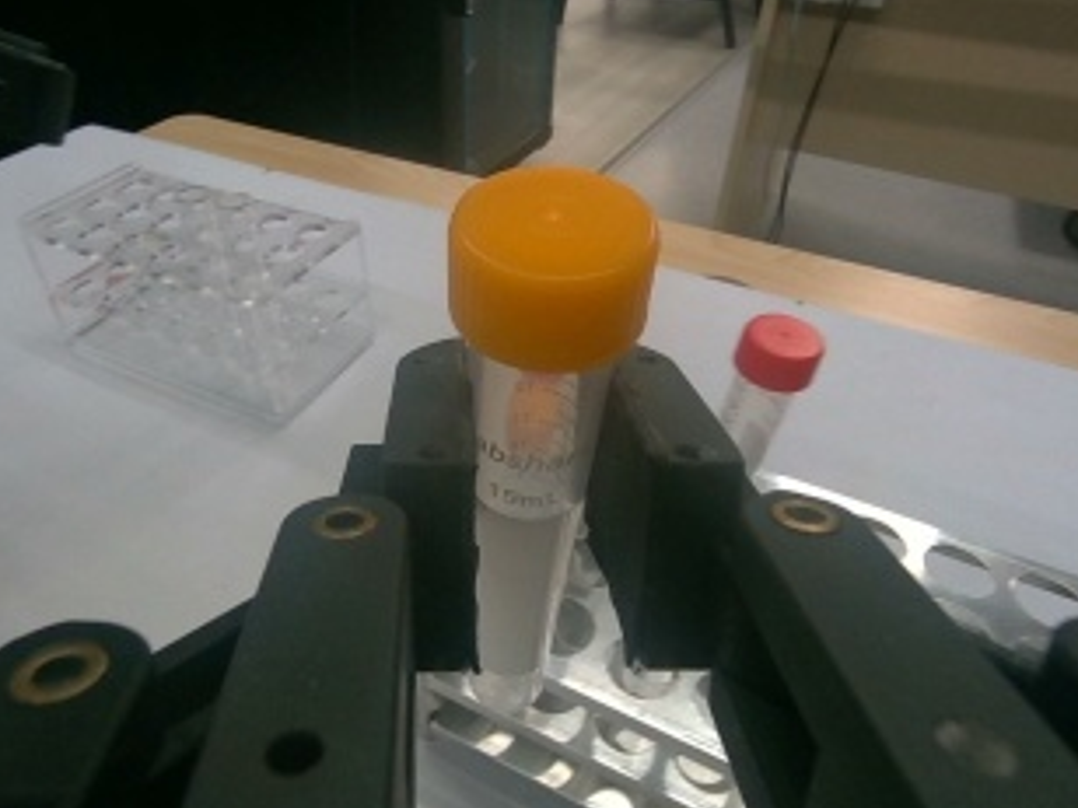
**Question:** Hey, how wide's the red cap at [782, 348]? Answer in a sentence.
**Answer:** Width-wise, the red cap at [782, 348] comes in at 2.0 cm.

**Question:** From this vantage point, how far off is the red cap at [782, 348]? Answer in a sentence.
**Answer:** Seen from the camera, the red cap at [782, 348] lies at a depth of 19.4 cm.

